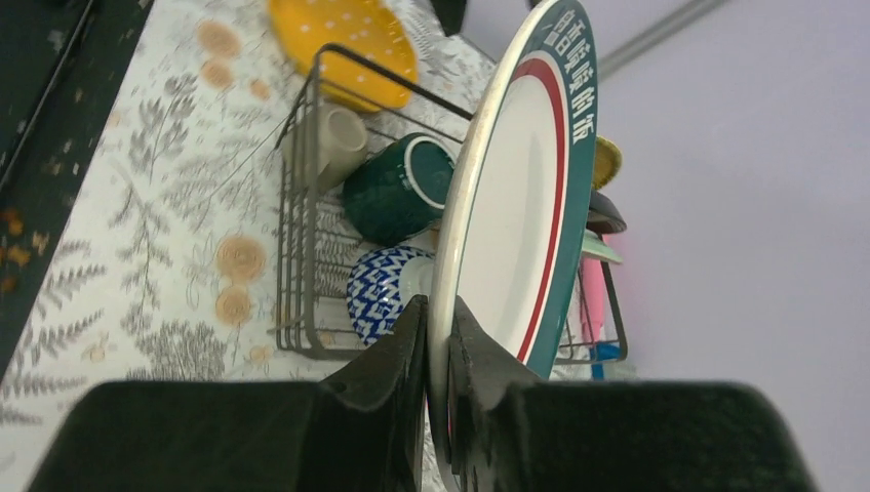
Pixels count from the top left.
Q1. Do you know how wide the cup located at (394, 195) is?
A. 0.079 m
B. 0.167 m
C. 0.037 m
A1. A

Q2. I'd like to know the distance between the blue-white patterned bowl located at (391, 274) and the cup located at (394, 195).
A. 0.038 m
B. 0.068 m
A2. B

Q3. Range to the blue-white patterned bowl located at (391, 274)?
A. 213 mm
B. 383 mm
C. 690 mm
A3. B

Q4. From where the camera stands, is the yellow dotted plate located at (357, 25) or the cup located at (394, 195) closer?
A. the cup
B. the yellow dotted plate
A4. A

